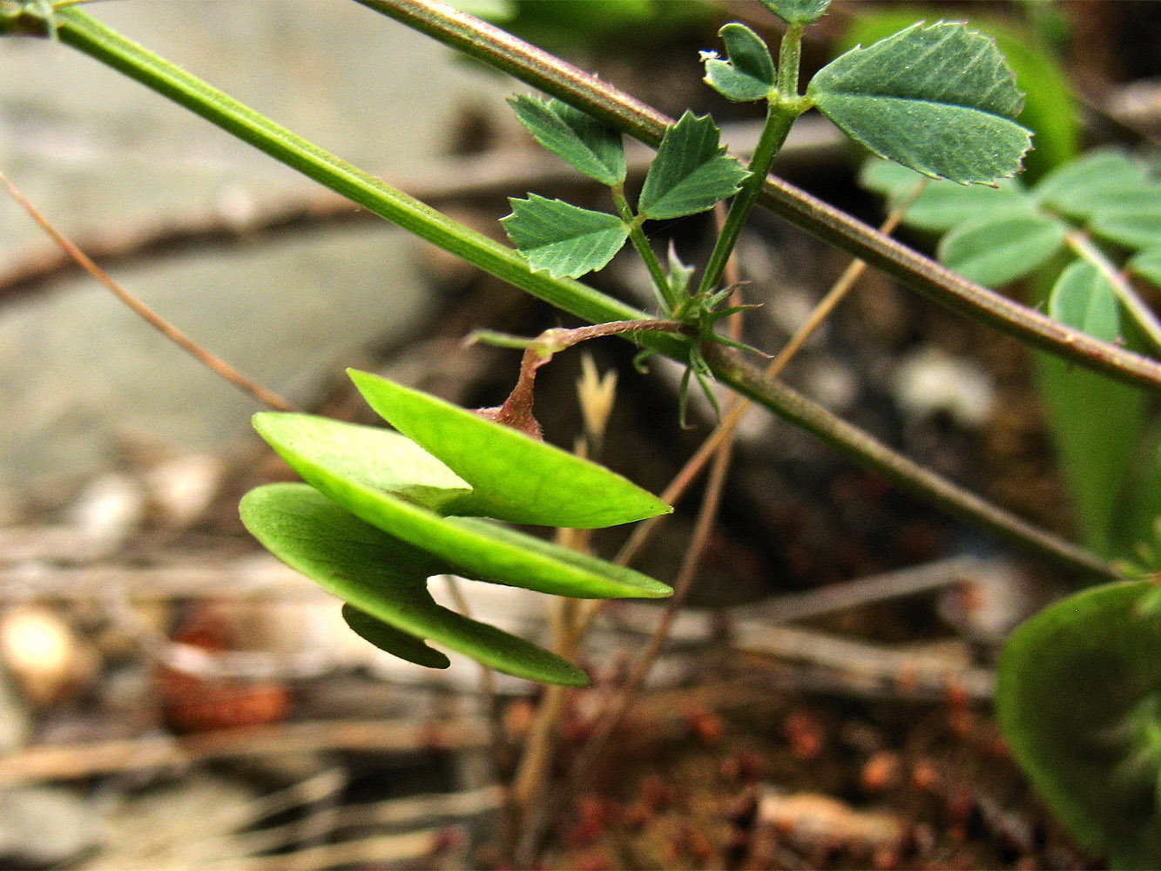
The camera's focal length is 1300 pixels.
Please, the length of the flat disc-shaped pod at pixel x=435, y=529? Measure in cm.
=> 1.2
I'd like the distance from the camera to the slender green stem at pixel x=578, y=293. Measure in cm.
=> 4.3
